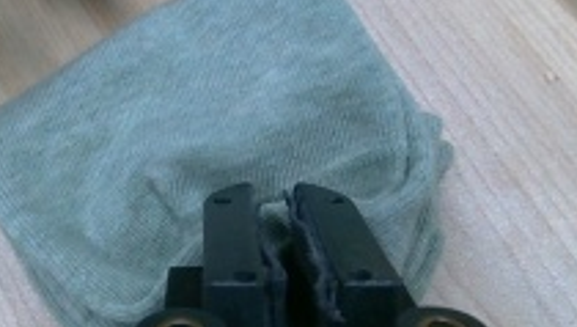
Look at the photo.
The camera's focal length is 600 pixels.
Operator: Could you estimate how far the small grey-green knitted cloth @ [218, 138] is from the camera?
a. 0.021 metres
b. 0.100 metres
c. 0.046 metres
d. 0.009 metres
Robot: b. 0.100 metres
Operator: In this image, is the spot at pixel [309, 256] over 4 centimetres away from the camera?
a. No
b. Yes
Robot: b. Yes
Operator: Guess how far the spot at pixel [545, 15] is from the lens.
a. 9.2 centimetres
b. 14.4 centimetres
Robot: b. 14.4 centimetres
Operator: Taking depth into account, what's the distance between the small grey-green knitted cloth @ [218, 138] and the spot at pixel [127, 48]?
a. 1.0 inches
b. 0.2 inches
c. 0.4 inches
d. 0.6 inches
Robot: a. 1.0 inches
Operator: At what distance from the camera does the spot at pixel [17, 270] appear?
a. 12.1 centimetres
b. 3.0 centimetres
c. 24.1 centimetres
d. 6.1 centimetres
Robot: a. 12.1 centimetres
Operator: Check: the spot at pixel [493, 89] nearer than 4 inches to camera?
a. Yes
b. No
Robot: b. No
